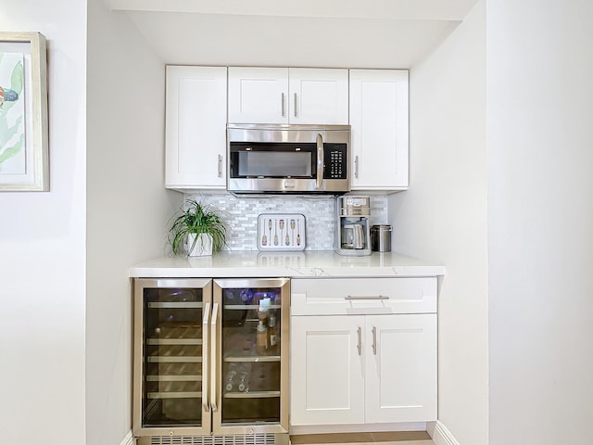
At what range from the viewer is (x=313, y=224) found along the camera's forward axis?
265 cm

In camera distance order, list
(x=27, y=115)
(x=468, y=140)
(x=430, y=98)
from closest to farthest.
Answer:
1. (x=27, y=115)
2. (x=468, y=140)
3. (x=430, y=98)

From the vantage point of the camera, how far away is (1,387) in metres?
1.37

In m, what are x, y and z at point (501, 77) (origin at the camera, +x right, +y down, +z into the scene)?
(0.55, -0.39, 0.95)

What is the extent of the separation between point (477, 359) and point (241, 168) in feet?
5.27

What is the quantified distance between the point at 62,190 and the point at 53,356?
64 cm

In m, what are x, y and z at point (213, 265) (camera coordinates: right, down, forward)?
(-0.43, 0.22, 1.85)

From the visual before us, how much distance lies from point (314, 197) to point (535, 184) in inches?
73.8

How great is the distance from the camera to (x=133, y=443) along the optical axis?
177 cm

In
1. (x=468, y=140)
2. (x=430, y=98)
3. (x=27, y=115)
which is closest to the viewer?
(x=27, y=115)

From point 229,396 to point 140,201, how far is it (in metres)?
1.12

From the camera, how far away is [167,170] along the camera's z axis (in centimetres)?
223

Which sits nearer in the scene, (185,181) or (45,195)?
(45,195)

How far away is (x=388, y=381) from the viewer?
1871 mm

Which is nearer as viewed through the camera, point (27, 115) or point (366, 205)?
point (27, 115)

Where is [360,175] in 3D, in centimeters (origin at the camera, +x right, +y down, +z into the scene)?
(42, -30, 231)

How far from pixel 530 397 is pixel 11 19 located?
206 centimetres

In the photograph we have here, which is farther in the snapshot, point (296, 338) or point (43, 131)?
point (296, 338)

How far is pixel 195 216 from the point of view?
91.1 inches

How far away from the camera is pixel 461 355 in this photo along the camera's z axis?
1.64m

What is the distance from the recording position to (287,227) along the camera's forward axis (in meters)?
2.59

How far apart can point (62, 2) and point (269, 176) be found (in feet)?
4.14

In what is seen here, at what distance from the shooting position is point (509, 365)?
2.93ft
